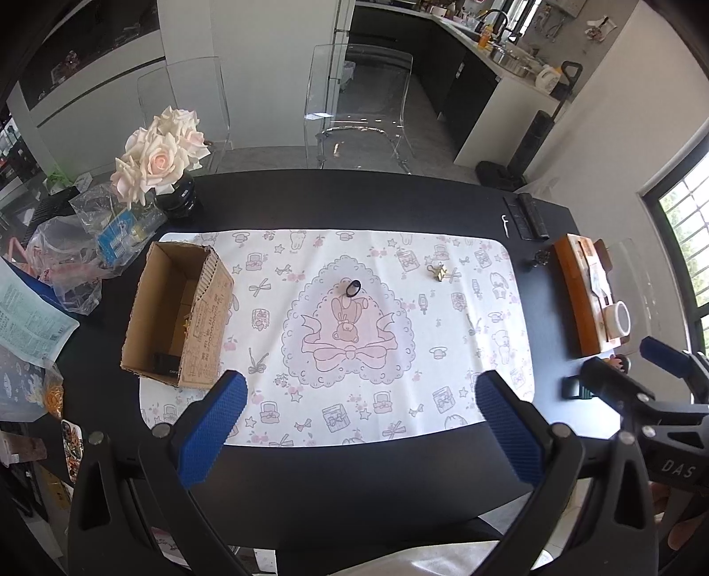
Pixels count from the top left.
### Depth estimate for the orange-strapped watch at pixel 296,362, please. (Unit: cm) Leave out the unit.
orange-strapped watch not visible

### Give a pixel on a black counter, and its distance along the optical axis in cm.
355,465, 38.0 centimeters

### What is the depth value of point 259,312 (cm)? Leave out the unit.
44.6

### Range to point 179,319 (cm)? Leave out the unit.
40.7

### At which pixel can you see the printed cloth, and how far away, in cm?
443,355, 47.3 centimeters

